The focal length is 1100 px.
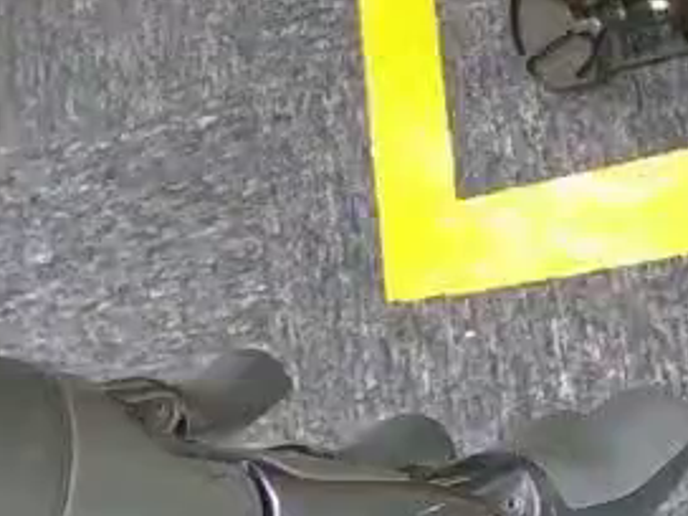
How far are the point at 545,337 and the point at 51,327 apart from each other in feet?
1.457

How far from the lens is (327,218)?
2.631 feet

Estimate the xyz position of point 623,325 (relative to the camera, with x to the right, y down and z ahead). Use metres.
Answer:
(0.171, 0.040, 0.668)

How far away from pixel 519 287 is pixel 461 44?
17.6 centimetres

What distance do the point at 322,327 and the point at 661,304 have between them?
0.249 metres

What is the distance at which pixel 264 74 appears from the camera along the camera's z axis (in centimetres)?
84.8

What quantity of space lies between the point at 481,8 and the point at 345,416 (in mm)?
299

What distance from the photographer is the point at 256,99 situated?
0.850 m

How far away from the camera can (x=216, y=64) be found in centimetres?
87.5

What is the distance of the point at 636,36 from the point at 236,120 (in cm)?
33.0

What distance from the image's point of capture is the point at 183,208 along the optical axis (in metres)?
0.879

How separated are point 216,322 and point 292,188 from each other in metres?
0.119

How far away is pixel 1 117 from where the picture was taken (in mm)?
1008

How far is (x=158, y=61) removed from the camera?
910 mm

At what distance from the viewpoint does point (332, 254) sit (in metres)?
0.795

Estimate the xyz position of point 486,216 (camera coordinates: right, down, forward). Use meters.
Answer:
(0.096, -0.029, 0.729)

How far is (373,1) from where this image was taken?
798 millimetres

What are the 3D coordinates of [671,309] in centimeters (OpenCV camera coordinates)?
(19.7, 3.0, 65.3)
